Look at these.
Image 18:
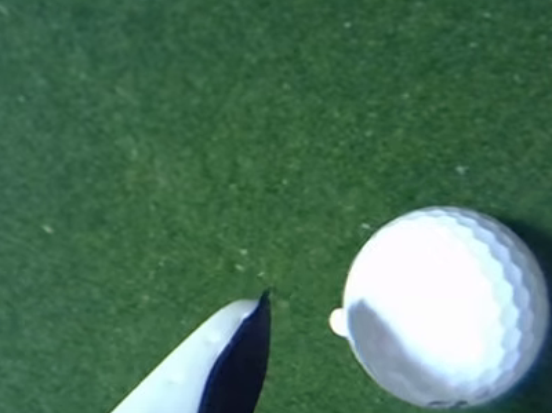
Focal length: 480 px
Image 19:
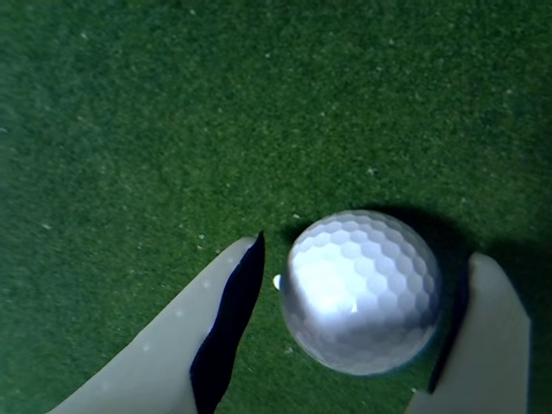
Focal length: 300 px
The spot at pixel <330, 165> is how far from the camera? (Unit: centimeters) approx. 10.8 centimeters
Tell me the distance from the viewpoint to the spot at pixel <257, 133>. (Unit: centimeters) approx. 10.2 centimeters
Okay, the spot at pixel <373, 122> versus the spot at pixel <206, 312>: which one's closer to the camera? the spot at pixel <206, 312>
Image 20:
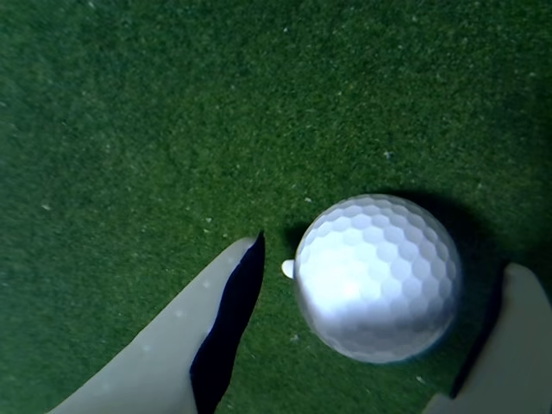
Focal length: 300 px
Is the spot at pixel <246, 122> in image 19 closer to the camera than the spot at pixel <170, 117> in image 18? yes
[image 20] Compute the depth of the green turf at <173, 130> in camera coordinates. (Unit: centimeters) approx. 10.1 centimeters
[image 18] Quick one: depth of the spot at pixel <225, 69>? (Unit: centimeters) approx. 13.0 centimeters
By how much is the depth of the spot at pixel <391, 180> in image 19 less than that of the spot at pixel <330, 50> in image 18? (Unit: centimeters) 2.2 centimeters
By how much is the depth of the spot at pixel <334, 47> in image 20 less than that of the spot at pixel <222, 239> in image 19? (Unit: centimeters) 3.1 centimeters
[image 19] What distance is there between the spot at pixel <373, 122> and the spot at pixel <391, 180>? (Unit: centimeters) approx. 2.3 centimeters
